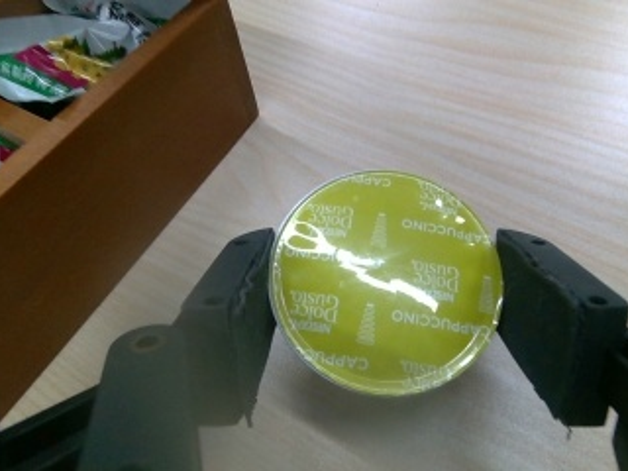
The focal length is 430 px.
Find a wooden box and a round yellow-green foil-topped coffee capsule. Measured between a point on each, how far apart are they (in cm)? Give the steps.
Wooden box: at (40, 240), depth ≈ 10.8 cm
Round yellow-green foil-topped coffee capsule: at (385, 279), depth ≈ 8.5 cm
Offset across the image ≈ 8.6 cm
Depth offset = 10.8 − 8.5 = 2.3 cm
Total distance = √(offset across the image² + depth offset²) = √(8.6² + 2.3²) = 8.9 cm
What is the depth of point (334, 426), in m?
0.119
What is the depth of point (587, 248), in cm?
14.0
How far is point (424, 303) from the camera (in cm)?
8.4
